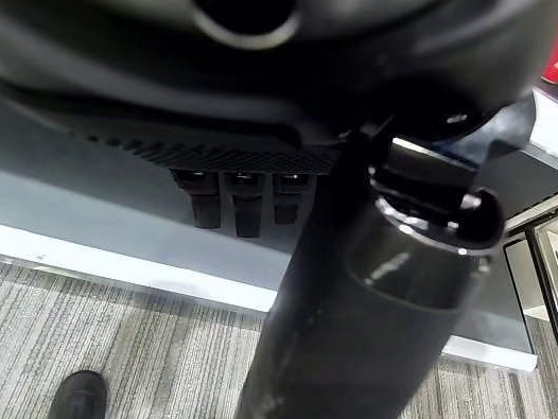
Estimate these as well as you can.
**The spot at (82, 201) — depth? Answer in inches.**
19in.

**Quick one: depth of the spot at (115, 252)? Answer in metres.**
0.49m.

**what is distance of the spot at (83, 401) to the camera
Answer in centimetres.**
45cm.

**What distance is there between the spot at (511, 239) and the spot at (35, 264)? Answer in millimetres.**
1013mm.

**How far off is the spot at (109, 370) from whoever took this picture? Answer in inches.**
20in.

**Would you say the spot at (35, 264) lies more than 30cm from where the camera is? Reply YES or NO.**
YES.

